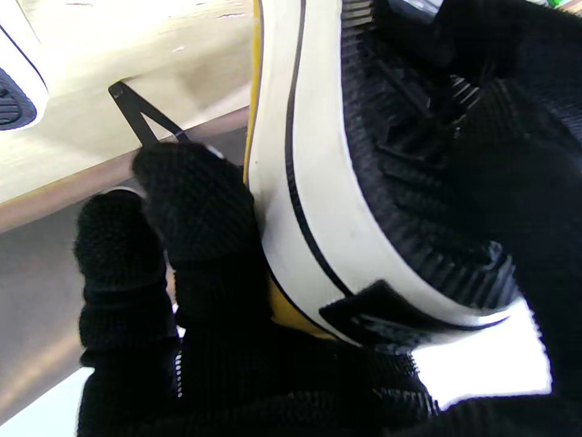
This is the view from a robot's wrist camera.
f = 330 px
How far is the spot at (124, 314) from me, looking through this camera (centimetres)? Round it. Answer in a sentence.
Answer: The camera sees the spot at (124, 314) at a depth of 9 centimetres.
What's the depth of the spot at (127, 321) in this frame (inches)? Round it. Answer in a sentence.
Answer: The estimated depth of the spot at (127, 321) from the camera is 3 inches.
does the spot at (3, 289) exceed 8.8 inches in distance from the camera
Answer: Yes.
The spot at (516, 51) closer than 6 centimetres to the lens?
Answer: No.
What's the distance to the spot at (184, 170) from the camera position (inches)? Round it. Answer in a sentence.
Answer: In camera coordinates, the spot at (184, 170) has a depth of 3 inches.
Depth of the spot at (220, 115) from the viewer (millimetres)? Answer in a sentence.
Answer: The spot at (220, 115) is at a depth of 519 millimetres.
